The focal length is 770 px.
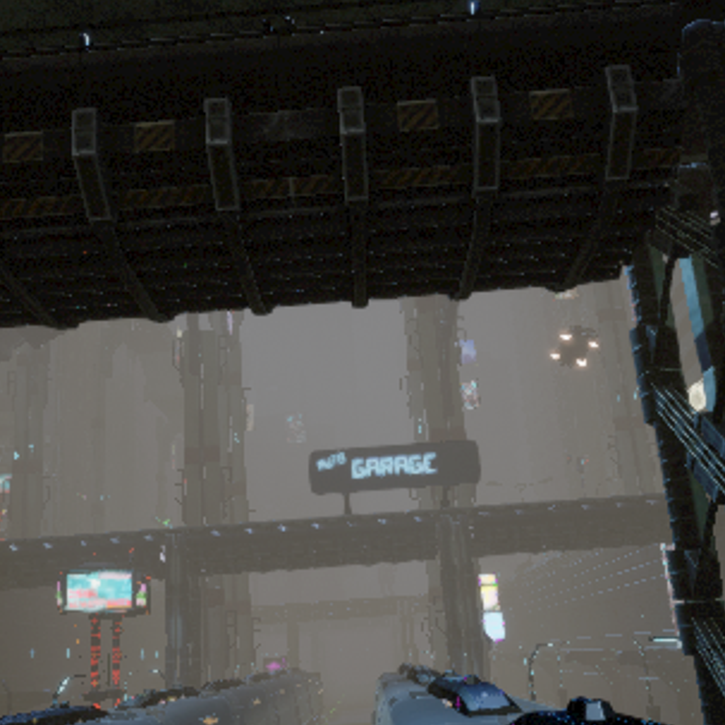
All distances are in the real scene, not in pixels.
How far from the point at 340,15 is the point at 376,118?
1.24m

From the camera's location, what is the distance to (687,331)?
69.8 meters

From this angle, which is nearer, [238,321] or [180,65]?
[180,65]

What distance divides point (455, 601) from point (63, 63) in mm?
31504

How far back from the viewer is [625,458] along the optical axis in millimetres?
58331

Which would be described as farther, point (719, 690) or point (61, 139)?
point (719, 690)

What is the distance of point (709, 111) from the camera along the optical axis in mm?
8610

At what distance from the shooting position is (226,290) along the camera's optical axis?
962cm

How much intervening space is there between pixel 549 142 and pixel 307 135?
247cm

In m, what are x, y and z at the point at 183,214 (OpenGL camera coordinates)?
(-1.91, 1.51, -8.36)

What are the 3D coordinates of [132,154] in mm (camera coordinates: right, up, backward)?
(-2332, 2041, -8056)

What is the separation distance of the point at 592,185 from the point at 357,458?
89.9 ft

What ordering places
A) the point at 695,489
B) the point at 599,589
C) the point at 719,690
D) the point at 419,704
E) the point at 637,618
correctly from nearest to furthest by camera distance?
the point at 719,690
the point at 695,489
the point at 419,704
the point at 637,618
the point at 599,589

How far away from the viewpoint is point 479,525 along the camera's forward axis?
36100 mm

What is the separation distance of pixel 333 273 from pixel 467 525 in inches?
1141

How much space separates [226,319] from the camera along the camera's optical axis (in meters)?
58.8

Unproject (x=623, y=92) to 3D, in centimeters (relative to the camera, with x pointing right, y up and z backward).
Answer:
(255, 259, -805)

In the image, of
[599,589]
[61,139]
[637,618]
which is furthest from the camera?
[599,589]

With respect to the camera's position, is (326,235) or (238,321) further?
(238,321)

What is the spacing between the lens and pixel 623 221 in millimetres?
8944

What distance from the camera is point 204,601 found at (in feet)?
146

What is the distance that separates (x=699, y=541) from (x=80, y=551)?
32528 millimetres

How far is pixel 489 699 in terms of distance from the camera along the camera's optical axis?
26.1ft
